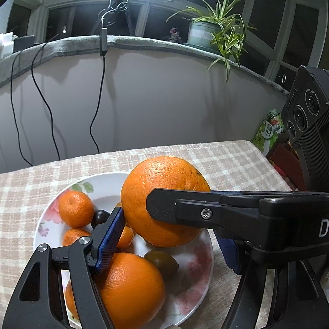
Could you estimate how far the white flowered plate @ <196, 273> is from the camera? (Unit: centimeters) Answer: 11.8
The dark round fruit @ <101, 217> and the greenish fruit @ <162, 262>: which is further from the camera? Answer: dark round fruit
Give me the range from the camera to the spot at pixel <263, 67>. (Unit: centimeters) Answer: 124.6
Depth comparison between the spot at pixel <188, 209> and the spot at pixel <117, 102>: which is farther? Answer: spot at pixel <117, 102>
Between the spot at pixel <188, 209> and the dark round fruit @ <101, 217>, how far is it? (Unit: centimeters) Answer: 11.1
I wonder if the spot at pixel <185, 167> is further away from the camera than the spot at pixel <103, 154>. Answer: no
